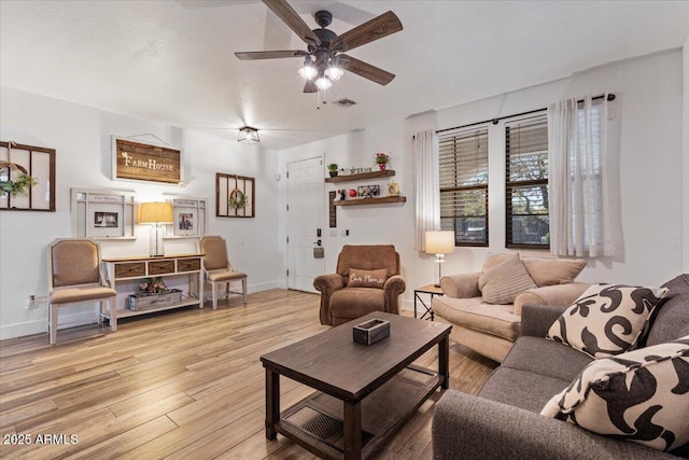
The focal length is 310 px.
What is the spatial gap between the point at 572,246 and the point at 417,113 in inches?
95.6

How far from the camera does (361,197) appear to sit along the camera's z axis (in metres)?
4.77

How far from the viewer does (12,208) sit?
3.40 m

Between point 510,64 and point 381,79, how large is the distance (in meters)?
1.34

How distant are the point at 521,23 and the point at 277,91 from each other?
2335mm

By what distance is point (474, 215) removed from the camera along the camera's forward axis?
152 inches

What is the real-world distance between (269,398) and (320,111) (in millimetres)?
3406

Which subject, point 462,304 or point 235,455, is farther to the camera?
point 462,304

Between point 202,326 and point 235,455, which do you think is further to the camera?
point 202,326

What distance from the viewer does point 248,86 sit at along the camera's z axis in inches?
131

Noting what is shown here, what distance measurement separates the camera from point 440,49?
2662 mm

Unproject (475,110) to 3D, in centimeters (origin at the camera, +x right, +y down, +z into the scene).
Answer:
(159, -145, 380)

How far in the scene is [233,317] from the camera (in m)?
4.12

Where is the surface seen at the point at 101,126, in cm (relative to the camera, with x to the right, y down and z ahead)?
(-310, -132, 399)

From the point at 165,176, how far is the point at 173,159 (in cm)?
28

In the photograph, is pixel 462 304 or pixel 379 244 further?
pixel 379 244

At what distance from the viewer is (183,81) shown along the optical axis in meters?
3.20

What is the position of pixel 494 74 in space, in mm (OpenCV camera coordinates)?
(1501, -1550, 3131)

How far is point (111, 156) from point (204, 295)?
2.29m

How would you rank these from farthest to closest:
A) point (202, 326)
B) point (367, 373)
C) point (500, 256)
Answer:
point (202, 326) > point (500, 256) > point (367, 373)

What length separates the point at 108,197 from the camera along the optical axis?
4051 millimetres

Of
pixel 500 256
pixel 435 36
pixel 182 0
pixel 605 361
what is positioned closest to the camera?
pixel 605 361

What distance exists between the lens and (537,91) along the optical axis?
3.38m
